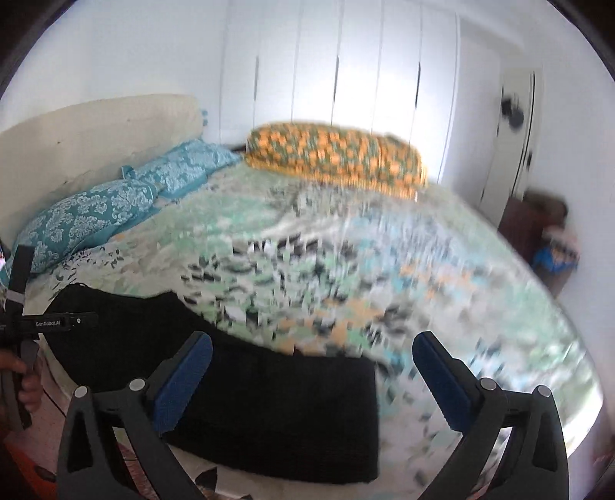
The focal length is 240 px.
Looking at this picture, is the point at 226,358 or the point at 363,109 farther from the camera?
the point at 363,109

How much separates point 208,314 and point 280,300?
0.141 metres

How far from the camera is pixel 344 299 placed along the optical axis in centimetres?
46.2

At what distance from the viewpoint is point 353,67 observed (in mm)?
1633

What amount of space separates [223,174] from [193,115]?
0.709 m

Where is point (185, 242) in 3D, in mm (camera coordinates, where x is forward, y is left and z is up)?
(597, 354, 61)

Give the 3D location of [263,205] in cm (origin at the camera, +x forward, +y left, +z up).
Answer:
(84.0, 17.5, 21.6)

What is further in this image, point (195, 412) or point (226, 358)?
point (226, 358)

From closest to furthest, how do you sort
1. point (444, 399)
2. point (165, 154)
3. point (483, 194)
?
point (444, 399) → point (165, 154) → point (483, 194)

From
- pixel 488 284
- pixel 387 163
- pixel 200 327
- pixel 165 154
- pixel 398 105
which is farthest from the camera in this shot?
pixel 398 105

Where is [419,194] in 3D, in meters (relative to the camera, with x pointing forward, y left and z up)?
(1.140, -0.584, 0.376)

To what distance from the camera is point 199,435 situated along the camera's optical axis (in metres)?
0.206

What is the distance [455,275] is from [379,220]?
0.338 metres

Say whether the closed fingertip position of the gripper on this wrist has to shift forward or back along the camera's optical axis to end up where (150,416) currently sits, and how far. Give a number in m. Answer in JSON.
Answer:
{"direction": "back", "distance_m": 0.079}

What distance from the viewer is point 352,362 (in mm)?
325

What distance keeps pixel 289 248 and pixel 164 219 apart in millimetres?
477

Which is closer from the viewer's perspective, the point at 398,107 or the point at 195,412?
the point at 195,412

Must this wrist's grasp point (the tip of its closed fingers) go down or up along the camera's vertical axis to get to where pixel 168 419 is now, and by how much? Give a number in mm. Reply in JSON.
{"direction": "down", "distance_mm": 18}

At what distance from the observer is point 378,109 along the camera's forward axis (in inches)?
73.17

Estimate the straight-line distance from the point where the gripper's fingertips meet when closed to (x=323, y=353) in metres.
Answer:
0.239

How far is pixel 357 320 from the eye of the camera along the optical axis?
0.415m

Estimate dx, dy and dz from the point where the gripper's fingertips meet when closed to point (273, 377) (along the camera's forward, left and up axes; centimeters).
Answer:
(16.5, 5.3, -11.7)

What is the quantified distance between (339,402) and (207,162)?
129.3cm

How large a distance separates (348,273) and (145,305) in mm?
433

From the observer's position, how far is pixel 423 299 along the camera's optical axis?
0.473 metres

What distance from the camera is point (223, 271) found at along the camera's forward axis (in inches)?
20.35

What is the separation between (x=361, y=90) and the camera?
1.772 meters
